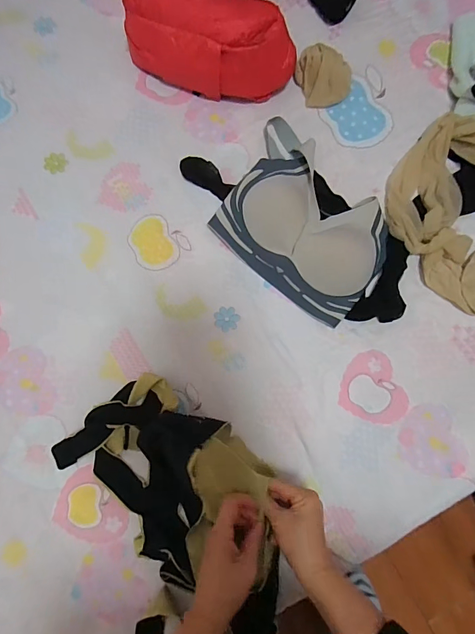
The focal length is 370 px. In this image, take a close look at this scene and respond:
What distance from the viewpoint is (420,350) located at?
0.572m

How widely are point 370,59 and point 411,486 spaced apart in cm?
69.4

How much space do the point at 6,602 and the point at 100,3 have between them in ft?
3.188

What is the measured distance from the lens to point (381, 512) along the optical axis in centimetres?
53.2

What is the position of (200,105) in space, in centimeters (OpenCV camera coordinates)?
(-6.5, -36.1, 63.0)

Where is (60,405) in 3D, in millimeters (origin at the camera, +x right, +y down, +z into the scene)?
(-262, 131, 538)

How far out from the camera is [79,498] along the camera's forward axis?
510 mm

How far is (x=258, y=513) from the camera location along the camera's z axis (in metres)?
0.446

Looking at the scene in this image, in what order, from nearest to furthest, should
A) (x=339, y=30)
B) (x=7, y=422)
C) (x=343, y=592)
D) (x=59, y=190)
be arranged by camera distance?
(x=343, y=592), (x=7, y=422), (x=59, y=190), (x=339, y=30)

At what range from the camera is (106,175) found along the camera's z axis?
1.971 ft

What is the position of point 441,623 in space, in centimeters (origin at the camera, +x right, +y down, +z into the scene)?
(51.6, 77.7, 97.1)

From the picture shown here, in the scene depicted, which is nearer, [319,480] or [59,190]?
[319,480]

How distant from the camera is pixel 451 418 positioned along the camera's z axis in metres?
0.558

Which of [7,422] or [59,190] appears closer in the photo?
[7,422]

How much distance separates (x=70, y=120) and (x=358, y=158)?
1.594 ft

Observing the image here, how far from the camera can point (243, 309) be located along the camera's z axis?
565 mm

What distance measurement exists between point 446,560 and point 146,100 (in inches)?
50.97

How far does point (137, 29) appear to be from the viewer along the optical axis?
0.571 m

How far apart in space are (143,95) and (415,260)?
0.524 m

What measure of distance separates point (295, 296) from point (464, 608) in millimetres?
1013

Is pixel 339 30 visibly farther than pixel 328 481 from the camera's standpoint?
Yes

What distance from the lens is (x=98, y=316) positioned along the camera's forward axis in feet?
1.823

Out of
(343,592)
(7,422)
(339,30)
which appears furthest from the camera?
(339,30)
